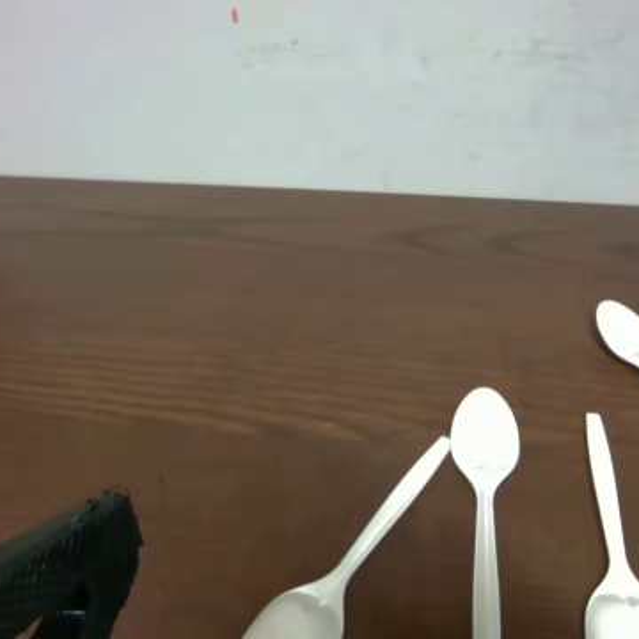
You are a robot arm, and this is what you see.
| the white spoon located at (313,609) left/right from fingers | 1.4 inches left |
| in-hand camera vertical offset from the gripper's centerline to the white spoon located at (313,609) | 5.5 inches down |
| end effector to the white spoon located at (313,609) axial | 3.5 inches |
